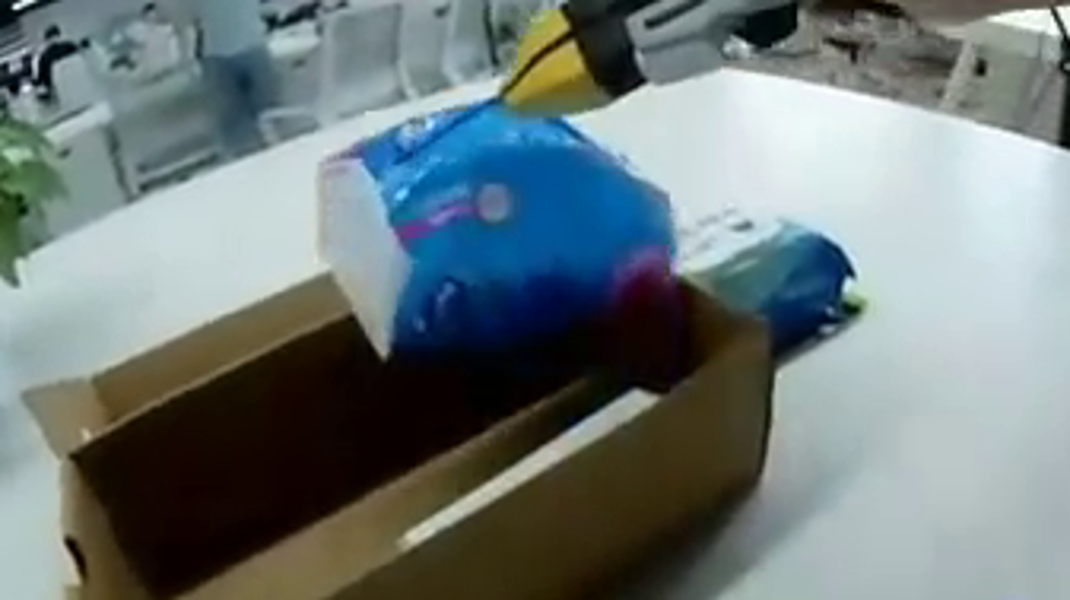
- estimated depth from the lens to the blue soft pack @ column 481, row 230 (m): 0.250
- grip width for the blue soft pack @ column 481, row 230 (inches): 3.9
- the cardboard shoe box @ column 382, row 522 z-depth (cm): 31.3
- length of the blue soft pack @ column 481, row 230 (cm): 15.0
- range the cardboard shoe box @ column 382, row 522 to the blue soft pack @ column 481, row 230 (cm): 15.8
